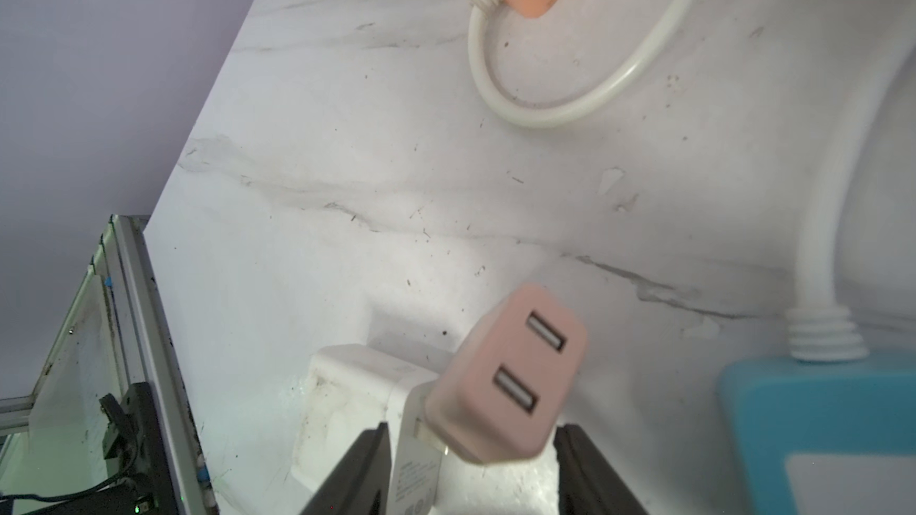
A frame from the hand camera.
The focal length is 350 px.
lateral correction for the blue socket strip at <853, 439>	right
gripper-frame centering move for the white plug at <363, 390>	left: 1.6 inches, down: 0.8 inches
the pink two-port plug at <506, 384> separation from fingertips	0.9 inches
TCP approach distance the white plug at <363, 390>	1.4 inches
